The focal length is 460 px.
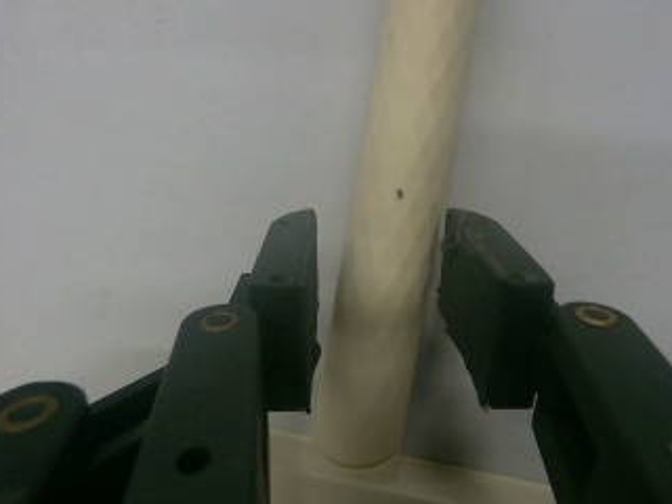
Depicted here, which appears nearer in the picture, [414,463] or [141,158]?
[414,463]

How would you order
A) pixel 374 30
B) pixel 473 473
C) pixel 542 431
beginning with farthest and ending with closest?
pixel 374 30 → pixel 473 473 → pixel 542 431

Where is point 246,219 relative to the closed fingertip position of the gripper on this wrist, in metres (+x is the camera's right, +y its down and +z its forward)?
(-0.036, -0.015, 0.011)

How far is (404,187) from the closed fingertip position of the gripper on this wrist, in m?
0.028

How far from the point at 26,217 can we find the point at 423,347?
0.385 feet

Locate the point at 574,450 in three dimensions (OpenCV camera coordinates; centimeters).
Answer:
(3.3, 2.7, 6.2)

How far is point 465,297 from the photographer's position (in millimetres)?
83

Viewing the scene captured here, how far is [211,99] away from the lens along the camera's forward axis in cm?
13.0

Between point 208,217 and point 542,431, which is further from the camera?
point 208,217

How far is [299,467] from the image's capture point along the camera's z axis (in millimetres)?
88

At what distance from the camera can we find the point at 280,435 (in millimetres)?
101

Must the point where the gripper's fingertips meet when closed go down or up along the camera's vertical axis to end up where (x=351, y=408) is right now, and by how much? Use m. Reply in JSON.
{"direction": "down", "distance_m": 0.023}

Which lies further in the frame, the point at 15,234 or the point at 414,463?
the point at 15,234

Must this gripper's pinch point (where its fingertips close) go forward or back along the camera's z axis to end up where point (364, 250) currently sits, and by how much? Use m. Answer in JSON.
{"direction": "back", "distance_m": 0.023}

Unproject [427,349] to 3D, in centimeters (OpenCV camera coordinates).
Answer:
(2.3, 2.4, 11.3)

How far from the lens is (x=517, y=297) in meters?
0.070

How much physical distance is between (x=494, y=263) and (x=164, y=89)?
107 mm

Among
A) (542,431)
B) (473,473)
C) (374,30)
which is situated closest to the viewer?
(542,431)

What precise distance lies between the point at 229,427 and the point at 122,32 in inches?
5.25

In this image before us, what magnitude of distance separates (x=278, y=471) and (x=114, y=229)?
0.264 feet

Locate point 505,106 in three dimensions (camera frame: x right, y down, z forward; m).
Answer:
(0.044, -0.038, 0.118)

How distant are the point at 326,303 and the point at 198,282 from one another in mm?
37

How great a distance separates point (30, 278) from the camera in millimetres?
130

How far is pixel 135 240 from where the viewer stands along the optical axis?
0.127 meters

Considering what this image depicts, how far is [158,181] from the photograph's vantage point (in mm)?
129

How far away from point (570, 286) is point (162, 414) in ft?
0.317

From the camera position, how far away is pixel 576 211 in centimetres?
11.2
